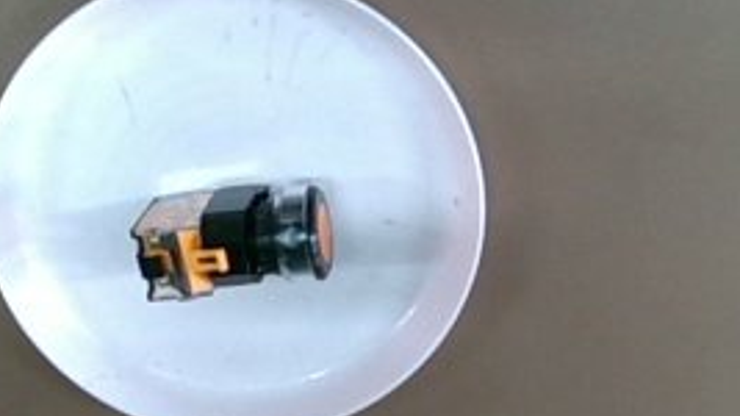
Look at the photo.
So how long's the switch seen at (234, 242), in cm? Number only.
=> 7.0
